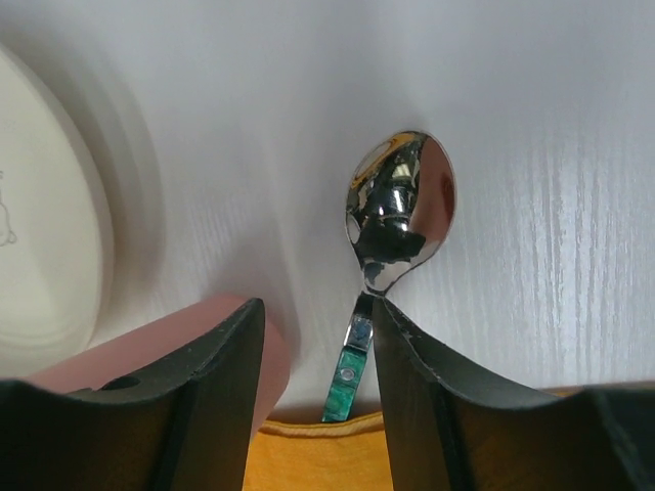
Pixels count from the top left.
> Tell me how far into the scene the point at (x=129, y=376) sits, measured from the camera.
From the viewpoint of this photo, the point at (x=129, y=376) is 3.0 inches away.
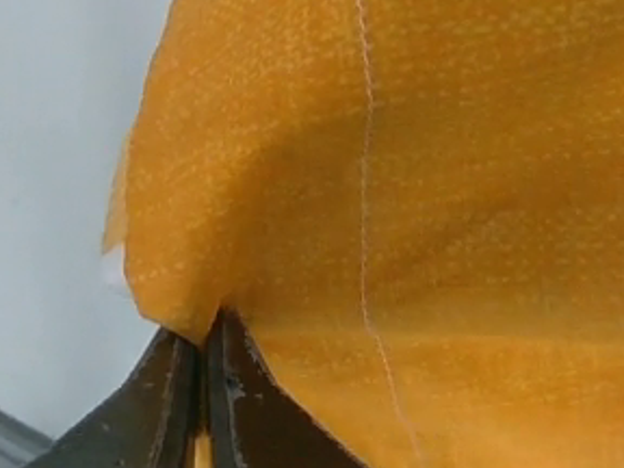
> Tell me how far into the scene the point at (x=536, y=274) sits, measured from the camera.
From the viewpoint of this photo, the point at (x=536, y=274) is 6.4 inches away.
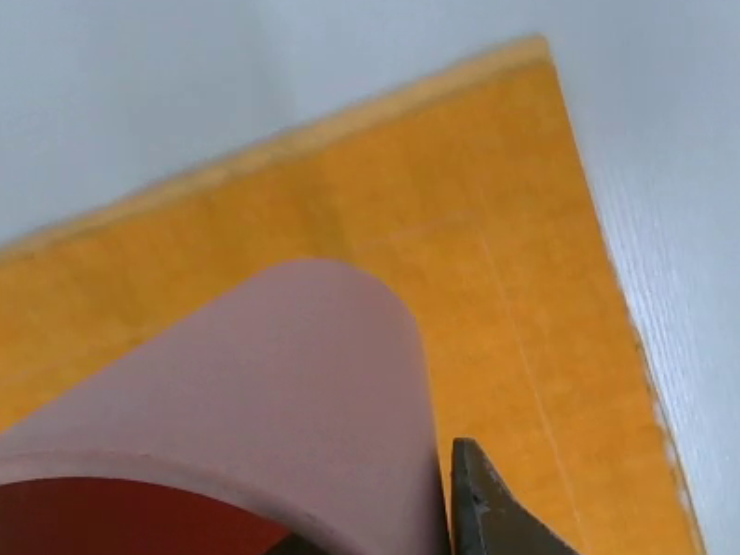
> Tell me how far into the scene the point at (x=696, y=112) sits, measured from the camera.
From the viewpoint of this photo, the point at (x=696, y=112) is 11.4 inches away.
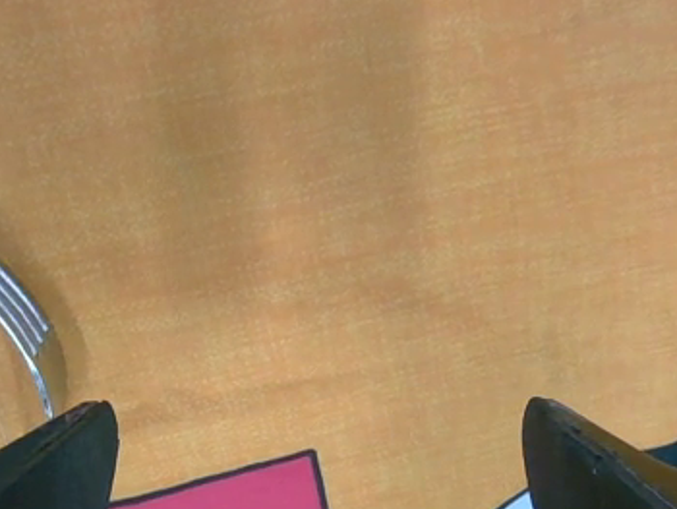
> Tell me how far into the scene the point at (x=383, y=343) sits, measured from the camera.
From the viewpoint of this photo, the point at (x=383, y=343) is 9.3 inches away.
